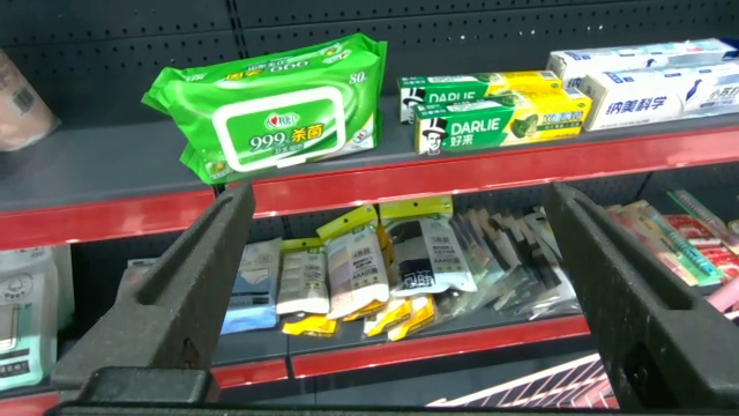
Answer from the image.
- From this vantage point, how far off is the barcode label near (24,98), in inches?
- 17.0 in
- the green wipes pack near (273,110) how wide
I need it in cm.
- 10.8 cm
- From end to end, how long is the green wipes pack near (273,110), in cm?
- 18.8 cm
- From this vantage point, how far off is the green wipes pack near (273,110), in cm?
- 34.0 cm
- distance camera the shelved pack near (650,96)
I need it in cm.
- 42.0 cm
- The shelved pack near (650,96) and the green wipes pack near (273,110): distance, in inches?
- 16.1 in
